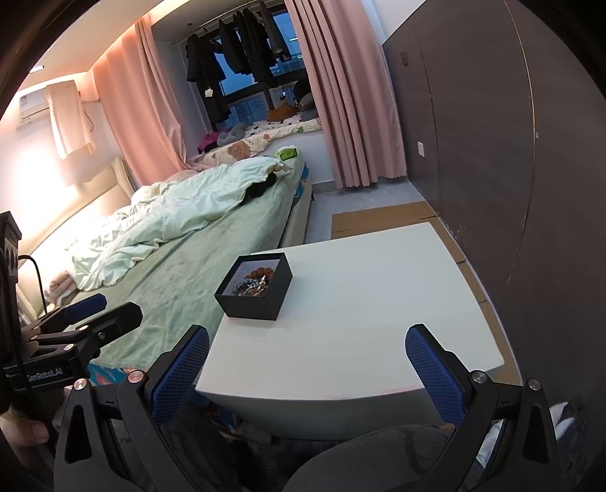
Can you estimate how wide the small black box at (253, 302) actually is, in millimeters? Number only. 129
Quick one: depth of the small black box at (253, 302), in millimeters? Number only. 371
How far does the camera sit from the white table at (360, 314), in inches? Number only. 13.7
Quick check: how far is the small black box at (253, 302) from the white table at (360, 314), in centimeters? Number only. 17.1
